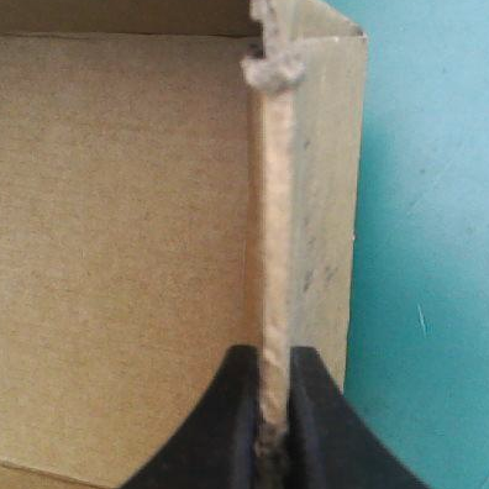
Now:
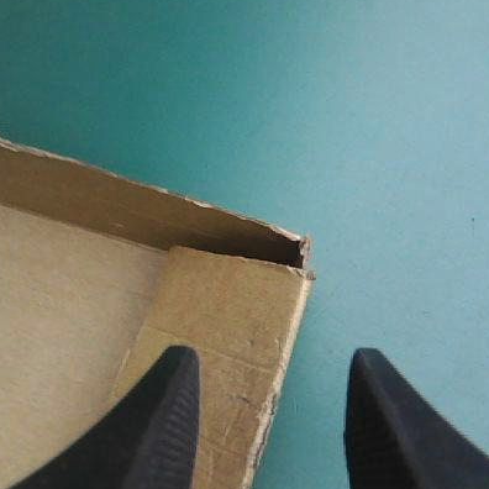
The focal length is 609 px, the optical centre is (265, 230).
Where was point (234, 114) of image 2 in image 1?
out of view
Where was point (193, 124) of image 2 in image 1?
out of view
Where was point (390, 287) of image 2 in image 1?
out of view
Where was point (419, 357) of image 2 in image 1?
out of view
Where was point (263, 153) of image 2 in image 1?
out of view
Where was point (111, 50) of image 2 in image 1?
out of view
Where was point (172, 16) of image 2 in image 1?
out of view
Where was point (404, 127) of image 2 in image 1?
out of view
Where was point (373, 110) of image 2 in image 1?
out of view
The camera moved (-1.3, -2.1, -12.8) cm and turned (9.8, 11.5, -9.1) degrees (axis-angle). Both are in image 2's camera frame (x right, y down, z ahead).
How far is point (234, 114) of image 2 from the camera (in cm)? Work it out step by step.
In image 1: out of view, so can't triangulate
Depth by eye ≈ 39.5 cm
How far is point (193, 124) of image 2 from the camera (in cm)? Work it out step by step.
In image 1: out of view, so can't triangulate
Depth by eye ≈ 39.5 cm
